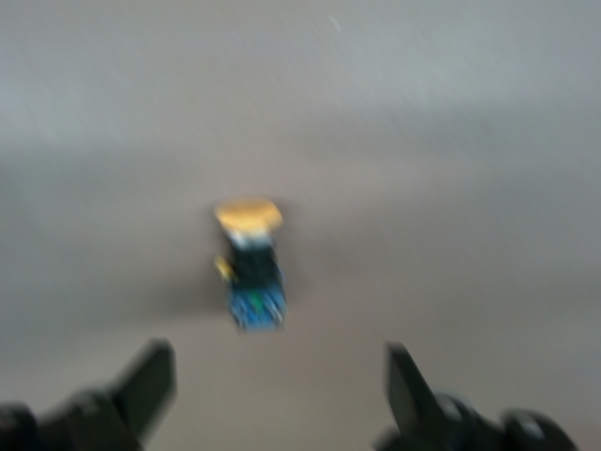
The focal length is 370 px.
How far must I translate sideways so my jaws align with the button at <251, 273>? Left by 2.3 cm.
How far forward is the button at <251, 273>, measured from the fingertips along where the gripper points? 7.1 cm.
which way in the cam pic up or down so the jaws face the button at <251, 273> Up.
